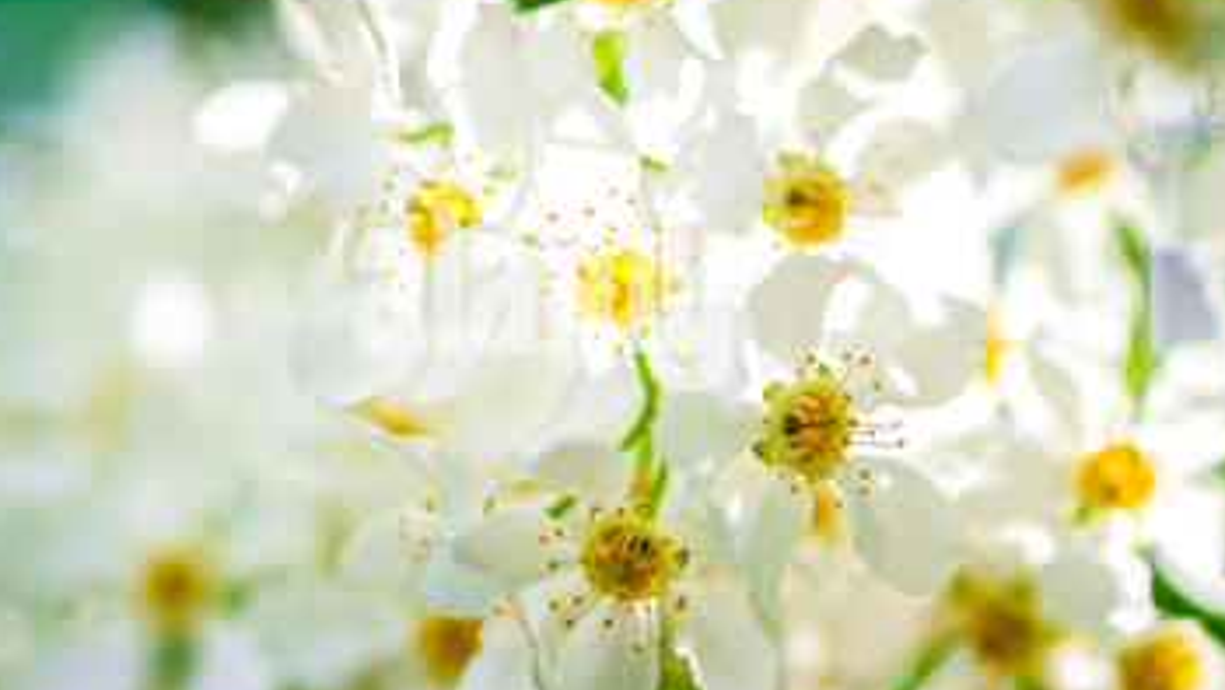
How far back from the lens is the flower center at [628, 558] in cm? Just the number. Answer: 9.3
